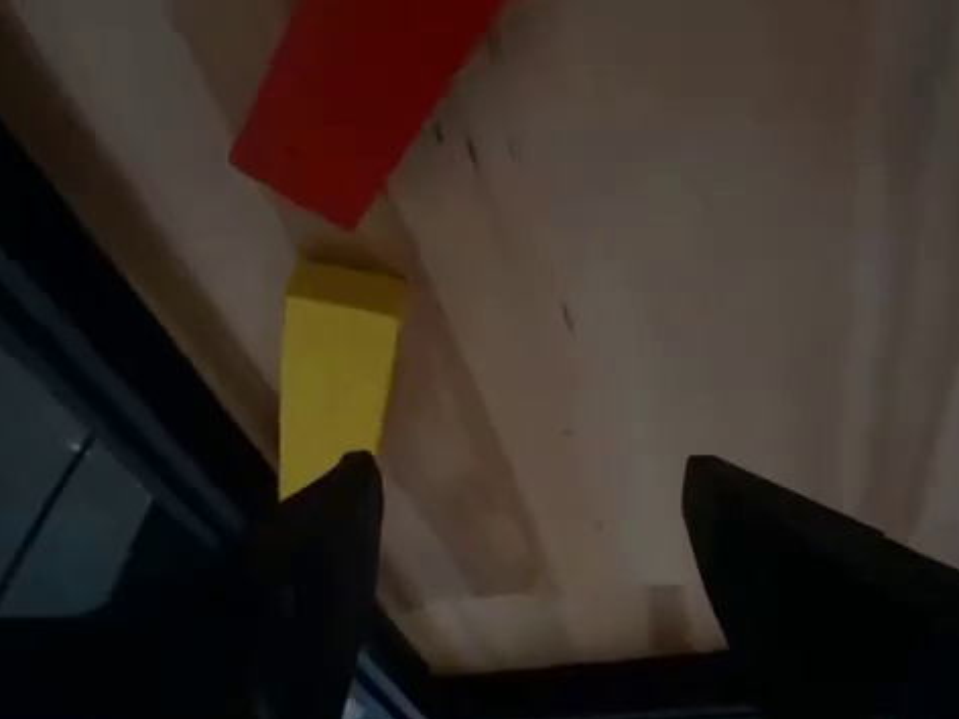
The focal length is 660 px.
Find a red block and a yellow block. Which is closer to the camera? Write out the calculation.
Red block: at (360, 92), depth: about 10.2 cm
Yellow block: at (340, 376), depth: about 14.5 cm
Comparison: 10.2 < 14.5
Closer: red block
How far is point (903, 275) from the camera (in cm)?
13.7
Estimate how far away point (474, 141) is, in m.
0.12
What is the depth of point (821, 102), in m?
0.11
